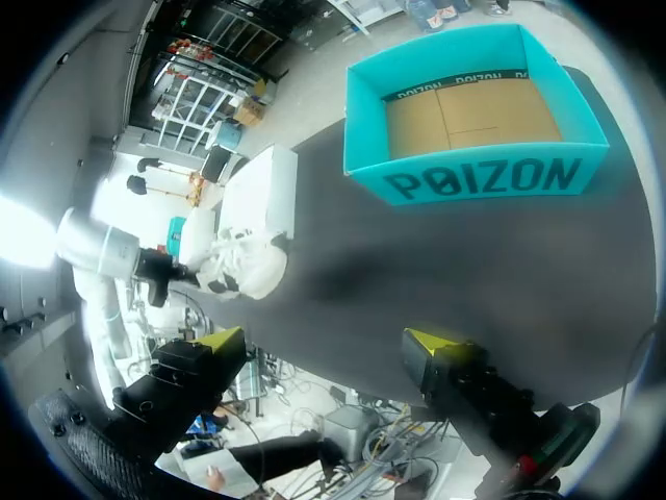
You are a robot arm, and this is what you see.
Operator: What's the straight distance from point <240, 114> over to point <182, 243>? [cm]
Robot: 242.6 cm
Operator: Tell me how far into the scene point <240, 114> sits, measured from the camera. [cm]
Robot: 262.1 cm
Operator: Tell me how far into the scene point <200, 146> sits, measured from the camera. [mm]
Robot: 4085 mm
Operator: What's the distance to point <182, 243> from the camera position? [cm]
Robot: 124.3 cm
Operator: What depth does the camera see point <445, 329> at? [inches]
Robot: 12.8 in
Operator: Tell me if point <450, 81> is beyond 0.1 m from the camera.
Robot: yes
